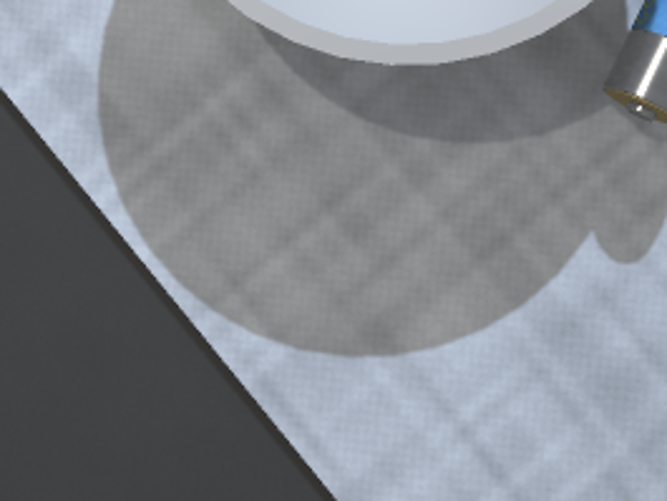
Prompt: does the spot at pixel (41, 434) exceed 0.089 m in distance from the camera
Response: Yes.

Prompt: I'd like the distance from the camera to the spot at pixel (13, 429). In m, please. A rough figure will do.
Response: 0.19 m.

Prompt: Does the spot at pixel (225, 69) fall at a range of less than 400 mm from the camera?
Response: Yes.

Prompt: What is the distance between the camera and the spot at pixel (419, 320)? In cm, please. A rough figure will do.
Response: 19 cm.

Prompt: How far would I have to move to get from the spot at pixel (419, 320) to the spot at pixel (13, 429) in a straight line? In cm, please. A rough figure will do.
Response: 7 cm.

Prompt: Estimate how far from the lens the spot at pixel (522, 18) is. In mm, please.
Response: 159 mm.

